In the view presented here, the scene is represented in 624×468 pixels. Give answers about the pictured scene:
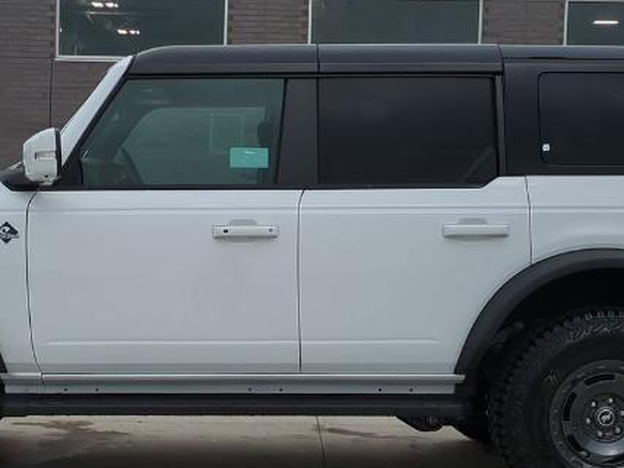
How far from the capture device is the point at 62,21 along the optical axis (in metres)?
18.8

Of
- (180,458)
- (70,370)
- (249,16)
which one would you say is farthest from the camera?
(249,16)

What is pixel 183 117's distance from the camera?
17.5ft

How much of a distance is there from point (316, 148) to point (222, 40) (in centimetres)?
1411

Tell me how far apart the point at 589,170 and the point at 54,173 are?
238 cm

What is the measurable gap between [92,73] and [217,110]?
45.3 feet

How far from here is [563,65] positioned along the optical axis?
215 inches

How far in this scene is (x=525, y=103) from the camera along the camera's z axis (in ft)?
17.6

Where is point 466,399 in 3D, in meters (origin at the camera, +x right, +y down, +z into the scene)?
(0.71, 0.76, 5.36)

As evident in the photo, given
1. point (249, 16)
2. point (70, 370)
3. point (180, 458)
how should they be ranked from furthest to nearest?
point (249, 16) > point (180, 458) > point (70, 370)

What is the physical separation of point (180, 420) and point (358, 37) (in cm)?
1241

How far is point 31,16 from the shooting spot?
18635 mm

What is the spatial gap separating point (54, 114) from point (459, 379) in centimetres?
1484

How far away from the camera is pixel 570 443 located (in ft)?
17.2

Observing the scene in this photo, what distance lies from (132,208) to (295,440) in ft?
8.11

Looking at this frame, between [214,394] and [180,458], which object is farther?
[180,458]

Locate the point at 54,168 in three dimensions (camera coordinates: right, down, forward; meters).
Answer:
(-1.11, -0.28, 4.97)

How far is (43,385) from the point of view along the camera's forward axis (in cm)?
517

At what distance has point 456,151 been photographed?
5.34 metres

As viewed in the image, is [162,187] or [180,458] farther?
[180,458]

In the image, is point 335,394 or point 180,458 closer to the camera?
point 335,394

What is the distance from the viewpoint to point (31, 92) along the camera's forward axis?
1868cm

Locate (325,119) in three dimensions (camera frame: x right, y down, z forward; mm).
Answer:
(58, -523, 5352)
